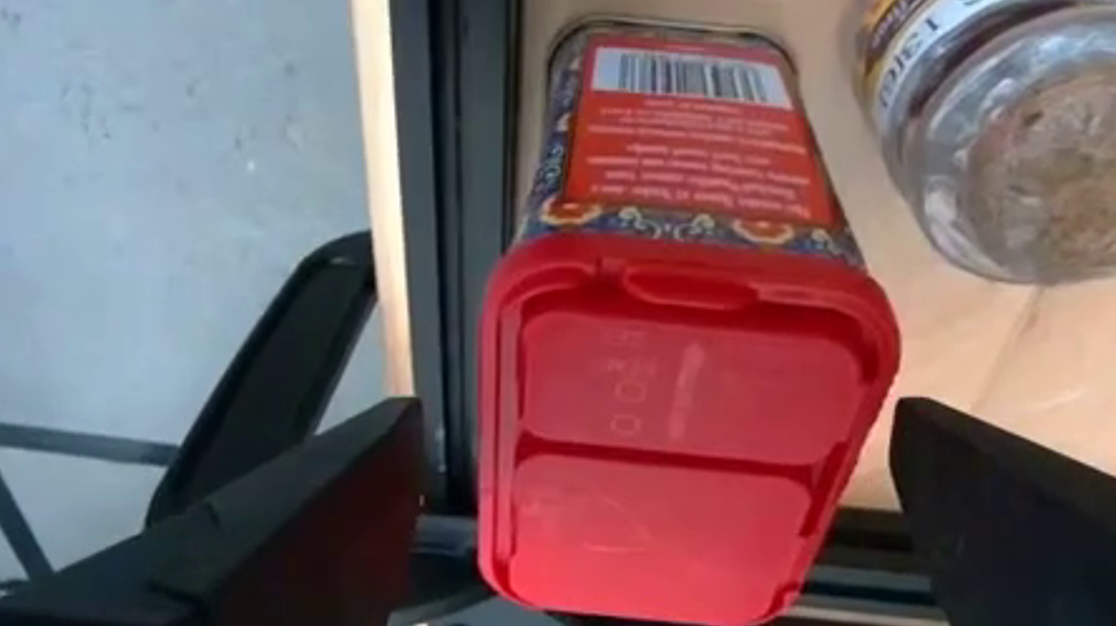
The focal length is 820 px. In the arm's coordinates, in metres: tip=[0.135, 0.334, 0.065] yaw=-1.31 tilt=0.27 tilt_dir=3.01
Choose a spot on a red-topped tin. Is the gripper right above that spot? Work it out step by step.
Red-topped tin: pixel (682, 338)
Where the gripper would land: (670, 433)
Offset right in the image ≈ 0.001 m
Offset up in the image ≈ 0.026 m
Image right, in the arm's axes = (cos(yaw), sin(yaw)) = (cos(-1.31), sin(-1.31)) = (0.258, -0.966)
Image up, in the arm's axes = (-sin(yaw), cos(yaw)) = (0.966, 0.258)
Move = offset right * image right + offset up * image up = 0.001 * (0.258, -0.966) + 0.026 * (0.966, 0.258) = (0.025, 0.006) m
New position = tip + move = (0.135, 0.334) + (0.025, 0.006) = (0.160, 0.340) m
Length of the move = sqrt(0.025^2 + 0.006^2) = 0.026 m
Lined up (within 0.02 m)? 0.026 >= 0.02, so no
